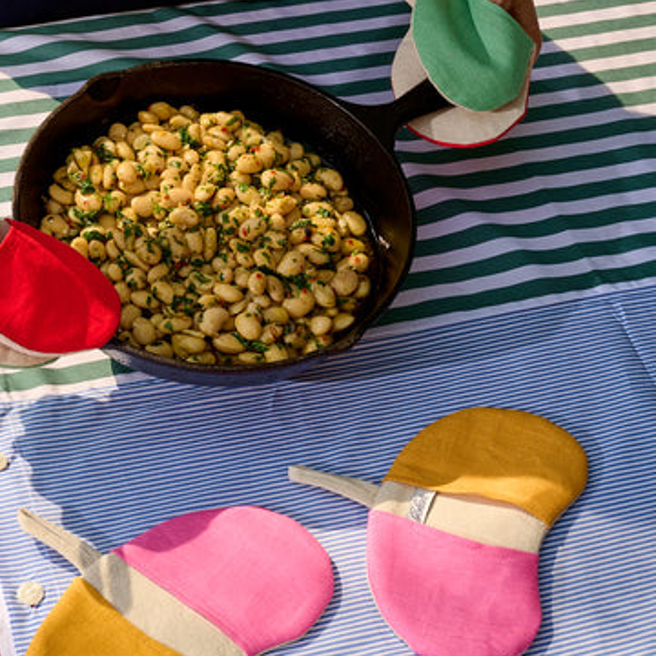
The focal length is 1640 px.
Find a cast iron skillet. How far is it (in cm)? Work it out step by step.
Pixel: (268, 110)
Edge pixels: (39, 128), (414, 212)
Size in the image = √((414 − 39)² + (212 − 128)²) = 384 px
Actual size ≈ 28.4 cm
Distance from the camera = focal length × actual size ÷ size in the image = 1640 × 28.4 ÷ 384 = 121.3 cm
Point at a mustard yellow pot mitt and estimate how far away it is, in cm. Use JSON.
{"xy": [164, 627], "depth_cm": 105.0}
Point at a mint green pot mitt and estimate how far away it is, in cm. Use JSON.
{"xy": [460, 59], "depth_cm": 120.6}
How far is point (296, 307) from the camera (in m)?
1.136
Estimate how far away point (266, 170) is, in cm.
119.4
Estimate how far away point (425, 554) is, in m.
1.093
